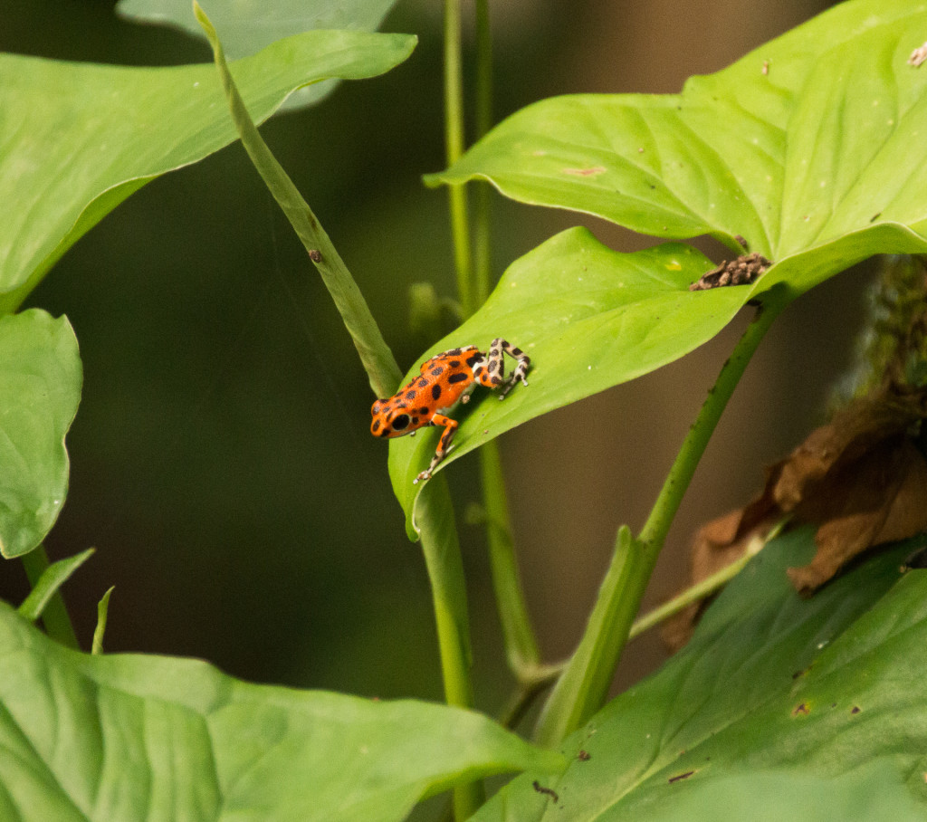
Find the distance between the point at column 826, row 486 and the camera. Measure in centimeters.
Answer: The point at column 826, row 486 sits about 19.2 cm away.
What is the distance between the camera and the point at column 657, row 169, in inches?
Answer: Around 6.9 in.
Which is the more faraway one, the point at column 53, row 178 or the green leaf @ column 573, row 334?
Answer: I think the point at column 53, row 178.
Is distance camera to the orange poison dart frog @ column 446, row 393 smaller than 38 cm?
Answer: yes
